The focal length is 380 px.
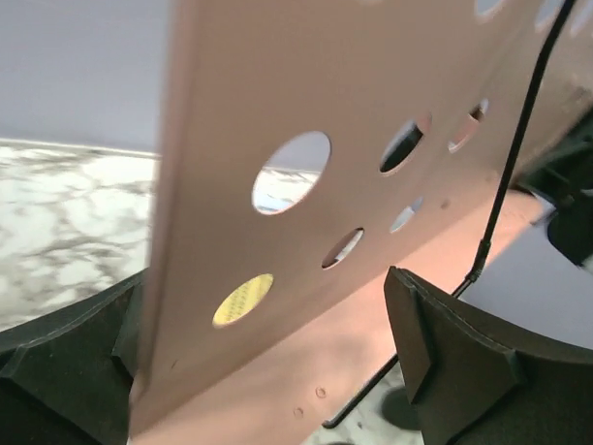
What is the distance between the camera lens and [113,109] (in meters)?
0.668

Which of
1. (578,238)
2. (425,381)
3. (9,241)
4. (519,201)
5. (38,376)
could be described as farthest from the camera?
(9,241)

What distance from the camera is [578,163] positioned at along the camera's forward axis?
363 millimetres

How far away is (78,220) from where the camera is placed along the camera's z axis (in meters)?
0.600

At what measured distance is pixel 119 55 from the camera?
1.962 ft

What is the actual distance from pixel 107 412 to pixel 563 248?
0.507 m

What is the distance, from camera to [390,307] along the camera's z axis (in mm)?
148

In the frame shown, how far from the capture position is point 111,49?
58.7cm

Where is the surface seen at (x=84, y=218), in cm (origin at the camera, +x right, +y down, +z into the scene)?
(-34.2, -0.6, 60.8)

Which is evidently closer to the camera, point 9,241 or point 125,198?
point 9,241

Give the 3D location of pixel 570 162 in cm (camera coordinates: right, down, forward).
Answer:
(26.4, -5.8, 36.4)

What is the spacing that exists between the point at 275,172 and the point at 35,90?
49.0cm

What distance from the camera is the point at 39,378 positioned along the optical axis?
7.3 centimetres

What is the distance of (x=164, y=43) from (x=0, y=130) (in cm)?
31.3

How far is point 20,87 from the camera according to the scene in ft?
1.922

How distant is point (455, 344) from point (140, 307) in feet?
0.300

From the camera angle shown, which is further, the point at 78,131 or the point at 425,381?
the point at 78,131

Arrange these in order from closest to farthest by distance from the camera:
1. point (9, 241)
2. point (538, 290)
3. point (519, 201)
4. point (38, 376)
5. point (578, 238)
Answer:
point (38, 376) → point (519, 201) → point (578, 238) → point (9, 241) → point (538, 290)

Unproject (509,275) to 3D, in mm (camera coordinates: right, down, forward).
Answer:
(500, 125, 886)

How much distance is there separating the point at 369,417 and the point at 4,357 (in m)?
0.660

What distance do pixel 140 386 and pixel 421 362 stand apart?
0.286 feet

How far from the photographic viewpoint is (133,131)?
71.8 centimetres
